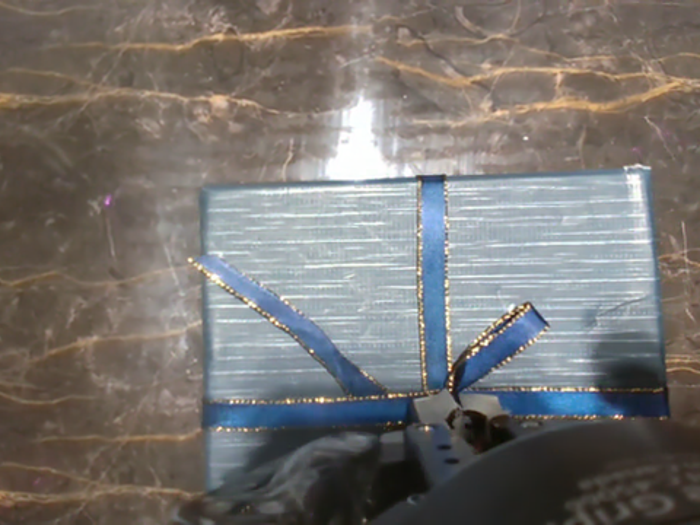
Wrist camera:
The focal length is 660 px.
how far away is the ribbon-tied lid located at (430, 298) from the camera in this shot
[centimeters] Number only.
23.5
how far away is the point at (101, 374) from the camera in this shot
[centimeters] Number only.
24.1
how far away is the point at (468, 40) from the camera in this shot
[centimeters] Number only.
25.7
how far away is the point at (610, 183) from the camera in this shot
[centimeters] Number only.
25.3
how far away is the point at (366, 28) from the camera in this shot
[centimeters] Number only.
25.6
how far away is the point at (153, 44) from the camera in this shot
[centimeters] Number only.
25.4
